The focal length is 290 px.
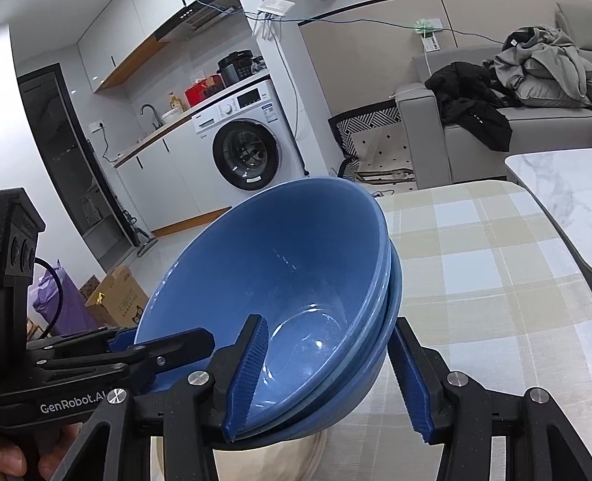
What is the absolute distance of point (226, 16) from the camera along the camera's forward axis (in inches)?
75.85

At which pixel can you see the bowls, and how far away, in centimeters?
[285, 274], 21.2 centimeters

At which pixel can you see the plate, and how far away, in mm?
(265, 477), 213 mm

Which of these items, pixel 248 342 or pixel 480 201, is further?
pixel 480 201

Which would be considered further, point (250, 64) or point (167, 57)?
point (167, 57)

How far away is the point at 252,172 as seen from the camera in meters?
2.06

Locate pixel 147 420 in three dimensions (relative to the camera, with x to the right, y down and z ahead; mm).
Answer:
(-45, 51, 64)

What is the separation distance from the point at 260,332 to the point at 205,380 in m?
0.04

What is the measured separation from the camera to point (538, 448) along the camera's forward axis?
3.6 cm

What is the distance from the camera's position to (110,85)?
2.40 metres

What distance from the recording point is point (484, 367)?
230 mm

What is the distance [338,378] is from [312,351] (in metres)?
0.09

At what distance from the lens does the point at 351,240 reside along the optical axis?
0.17 m

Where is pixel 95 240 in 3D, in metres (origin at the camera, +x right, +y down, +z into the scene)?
(-2.723, -0.025, 3.225)

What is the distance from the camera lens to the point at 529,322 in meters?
0.24

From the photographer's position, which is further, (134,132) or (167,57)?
(134,132)

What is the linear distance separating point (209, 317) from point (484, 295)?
31.4 centimetres

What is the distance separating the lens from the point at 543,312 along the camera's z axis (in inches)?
9.37

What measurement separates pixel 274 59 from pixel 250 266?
1.77 meters
